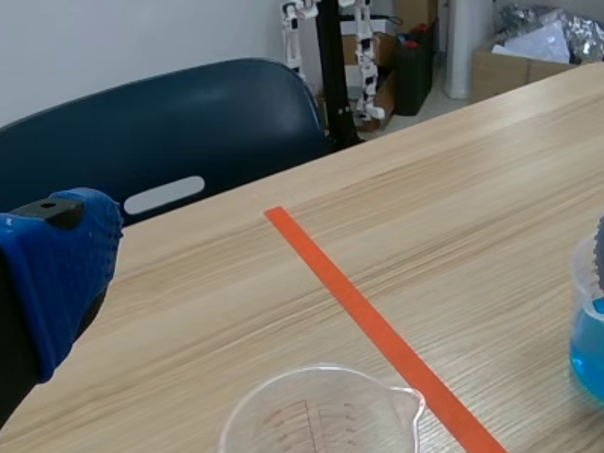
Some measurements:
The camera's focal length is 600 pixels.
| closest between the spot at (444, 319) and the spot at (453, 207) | spot at (444, 319) |
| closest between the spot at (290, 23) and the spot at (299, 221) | spot at (299, 221) |
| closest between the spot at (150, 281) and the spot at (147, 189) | spot at (150, 281) |
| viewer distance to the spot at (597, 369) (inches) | 14.0 |
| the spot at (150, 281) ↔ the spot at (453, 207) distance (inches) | 11.4 |
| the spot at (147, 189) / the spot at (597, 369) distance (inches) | 21.8 |
